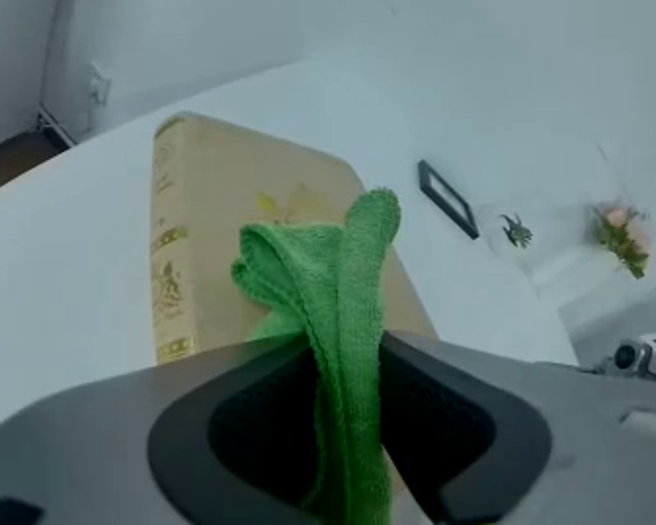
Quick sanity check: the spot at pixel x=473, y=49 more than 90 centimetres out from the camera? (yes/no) No.
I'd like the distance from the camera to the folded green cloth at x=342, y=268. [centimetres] Approx. 10.3 centimetres.
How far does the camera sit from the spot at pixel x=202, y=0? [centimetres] Approx. 41.8 centimetres.
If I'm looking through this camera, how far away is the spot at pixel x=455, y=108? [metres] Approx. 0.471 metres.
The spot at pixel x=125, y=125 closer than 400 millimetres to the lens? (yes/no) Yes.
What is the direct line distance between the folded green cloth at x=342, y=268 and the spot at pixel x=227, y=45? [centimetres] Approx. 60.7 centimetres.
